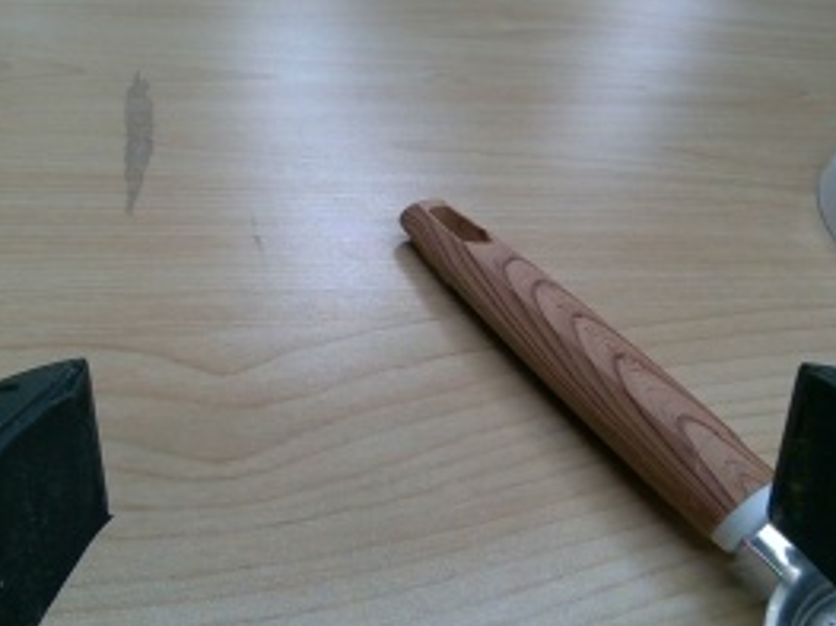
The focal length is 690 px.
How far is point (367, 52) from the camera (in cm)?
30.2
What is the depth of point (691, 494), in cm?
13.7
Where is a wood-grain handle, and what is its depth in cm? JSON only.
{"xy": [672, 440], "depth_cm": 14.1}
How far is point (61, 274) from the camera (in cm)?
17.6
